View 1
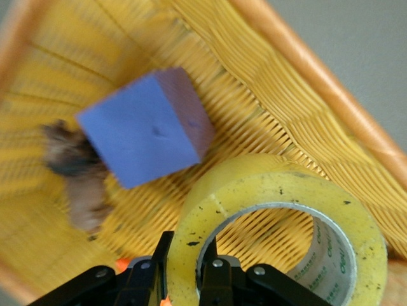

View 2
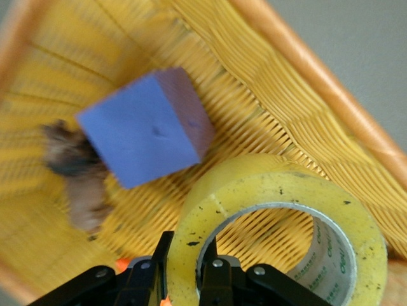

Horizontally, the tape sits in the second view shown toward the right.
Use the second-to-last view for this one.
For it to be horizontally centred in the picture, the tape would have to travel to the left.
